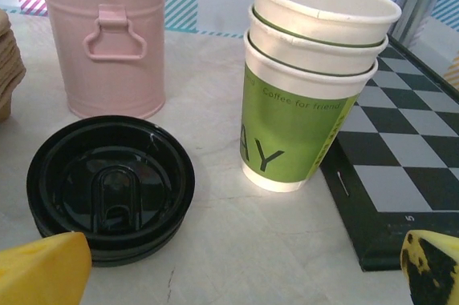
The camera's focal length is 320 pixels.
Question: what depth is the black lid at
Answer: It's roughly 20 centimetres from the lens.

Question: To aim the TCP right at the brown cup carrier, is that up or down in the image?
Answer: Up, in the image.

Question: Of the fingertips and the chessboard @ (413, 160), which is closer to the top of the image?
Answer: The chessboard @ (413, 160) is closer to the top edge than the fingertips.

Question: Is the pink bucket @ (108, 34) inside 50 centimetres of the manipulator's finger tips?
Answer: Yes

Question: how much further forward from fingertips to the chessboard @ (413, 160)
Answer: 14 centimetres ahead.

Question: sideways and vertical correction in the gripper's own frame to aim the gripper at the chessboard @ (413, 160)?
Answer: The gripper should go 13 centimetres right and 6 centimetres down.

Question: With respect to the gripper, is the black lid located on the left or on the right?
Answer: From what I can see, left.

